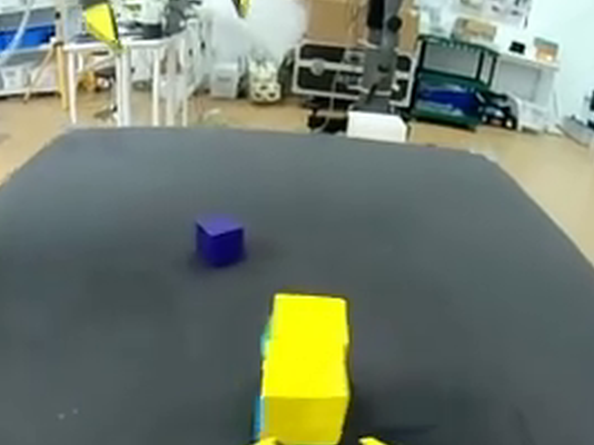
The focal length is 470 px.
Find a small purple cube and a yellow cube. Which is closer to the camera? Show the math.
Small purple cube: at (216, 232), depth ≈ 36.5 cm
Yellow cube: at (305, 383), depth ≈ 16.6 cm
Compare the depths: 16.6 < 36.5
Closer to the camera: yellow cube
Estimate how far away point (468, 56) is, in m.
3.867
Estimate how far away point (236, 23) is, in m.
3.618
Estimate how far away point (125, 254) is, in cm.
37.2
